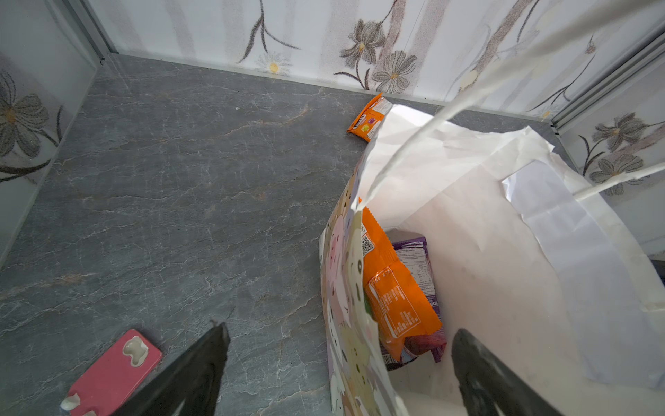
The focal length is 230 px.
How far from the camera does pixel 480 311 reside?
242mm

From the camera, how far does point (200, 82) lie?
0.45 meters

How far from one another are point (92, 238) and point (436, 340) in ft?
1.48

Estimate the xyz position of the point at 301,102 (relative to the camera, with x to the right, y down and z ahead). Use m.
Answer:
(-0.083, -0.204, 0.492)

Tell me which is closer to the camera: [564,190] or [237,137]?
[564,190]

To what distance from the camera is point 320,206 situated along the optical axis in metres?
0.40

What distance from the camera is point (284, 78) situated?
0.52m

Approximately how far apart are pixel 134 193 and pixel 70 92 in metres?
0.23

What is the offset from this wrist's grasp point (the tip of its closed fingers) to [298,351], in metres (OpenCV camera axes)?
(-0.055, 0.128, 0.212)

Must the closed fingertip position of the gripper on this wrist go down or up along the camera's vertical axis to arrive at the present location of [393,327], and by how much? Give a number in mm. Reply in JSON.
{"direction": "down", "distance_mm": 48}

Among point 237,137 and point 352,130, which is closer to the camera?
point 237,137

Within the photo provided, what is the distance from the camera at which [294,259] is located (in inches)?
13.92

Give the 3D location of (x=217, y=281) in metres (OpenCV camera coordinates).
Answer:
(-0.168, 0.097, 0.316)

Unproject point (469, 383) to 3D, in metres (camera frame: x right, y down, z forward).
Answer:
(0.045, 0.058, 0.081)

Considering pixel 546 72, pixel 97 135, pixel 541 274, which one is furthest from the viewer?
pixel 546 72

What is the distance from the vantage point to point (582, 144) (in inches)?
27.70

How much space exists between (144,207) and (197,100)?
210mm

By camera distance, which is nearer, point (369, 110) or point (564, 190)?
point (564, 190)

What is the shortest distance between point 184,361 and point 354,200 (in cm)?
8.3

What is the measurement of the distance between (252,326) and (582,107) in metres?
1.01

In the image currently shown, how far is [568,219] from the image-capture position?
17.2 cm

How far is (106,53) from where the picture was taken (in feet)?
1.42

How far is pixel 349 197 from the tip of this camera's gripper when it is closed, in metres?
0.06

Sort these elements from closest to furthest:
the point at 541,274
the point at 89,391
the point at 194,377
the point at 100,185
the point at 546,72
the point at 194,377
the point at 541,274
the point at 89,391
the point at 100,185
the point at 546,72

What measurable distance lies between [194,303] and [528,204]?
1.241 ft

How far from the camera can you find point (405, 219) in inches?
12.73

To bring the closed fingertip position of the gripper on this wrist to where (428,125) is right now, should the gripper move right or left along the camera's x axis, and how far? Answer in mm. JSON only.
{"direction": "right", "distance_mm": 49}
